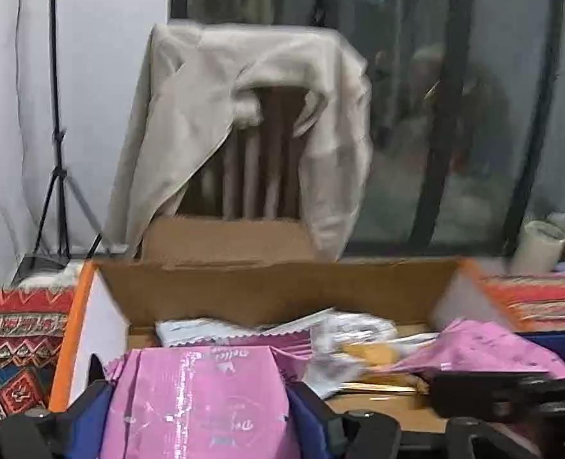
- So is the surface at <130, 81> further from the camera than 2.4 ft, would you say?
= Yes
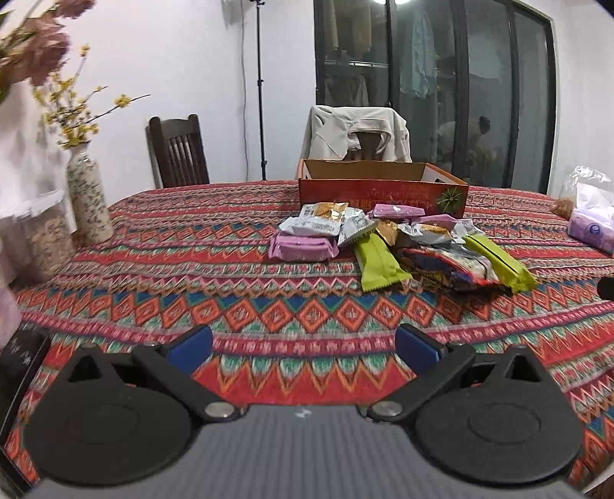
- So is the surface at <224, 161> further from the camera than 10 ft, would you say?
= No
